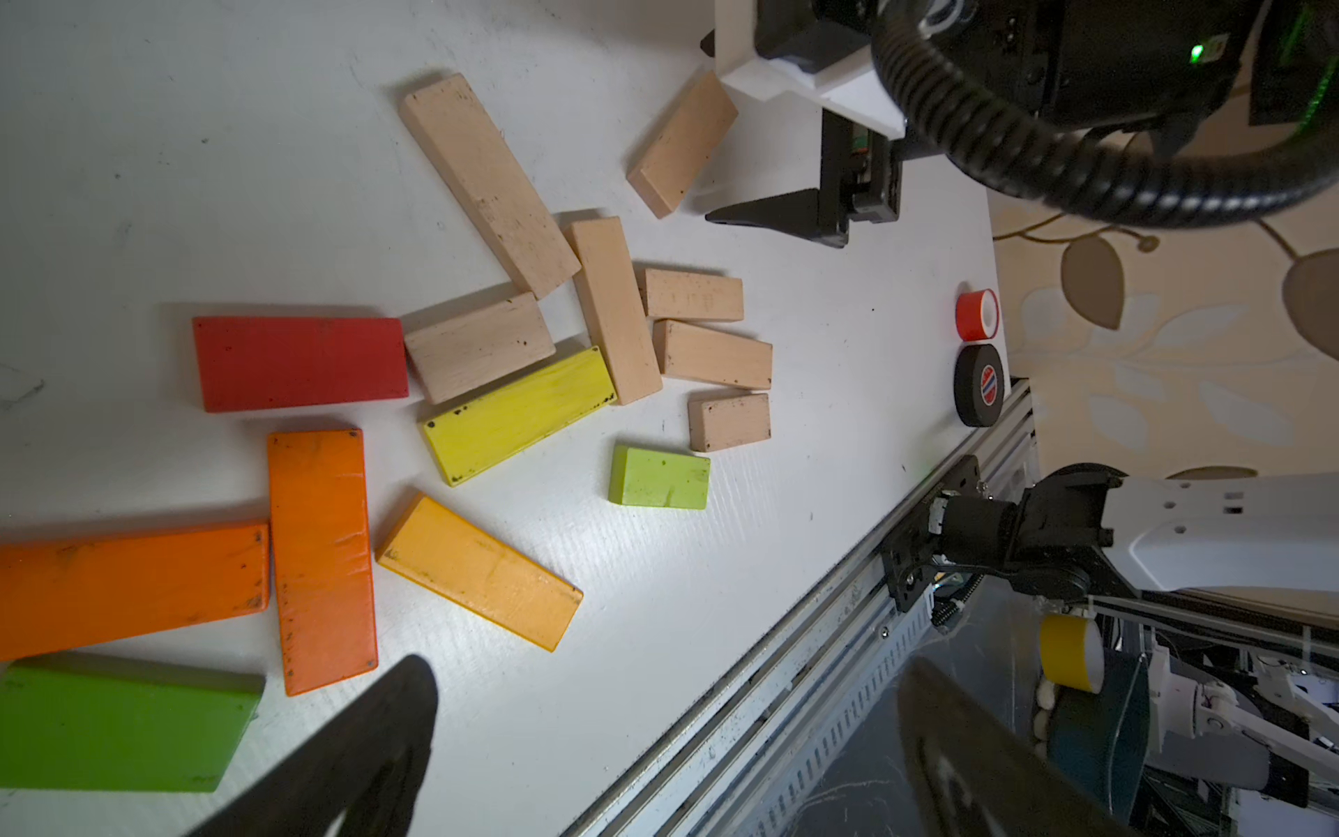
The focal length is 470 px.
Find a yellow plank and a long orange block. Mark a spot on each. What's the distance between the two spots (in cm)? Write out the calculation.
Yellow plank: at (448, 556), depth ≈ 19.5 cm
Long orange block: at (318, 480), depth ≈ 16.9 cm
Offset across the image ≈ 4.8 cm
Depth offset = 19.5 - 16.9 = 2.6 cm
Total distance = √(offset across the image² + depth offset²) = √(4.8² + 2.6²) = 5.5 cm
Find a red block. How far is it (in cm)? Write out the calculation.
Position in the image: (272, 361)
Edges: (298, 318), (304, 405)
Apparent size = √((304 - 298)² + (405 - 318)²) = 87 px
True size ≈ 2.9 cm
Distance = focal length × true size / apparent size = 470 × 2.9 / 87 = 15.7 cm
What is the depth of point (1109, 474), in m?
0.38
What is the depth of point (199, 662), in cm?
16.0
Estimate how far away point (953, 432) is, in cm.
50.4
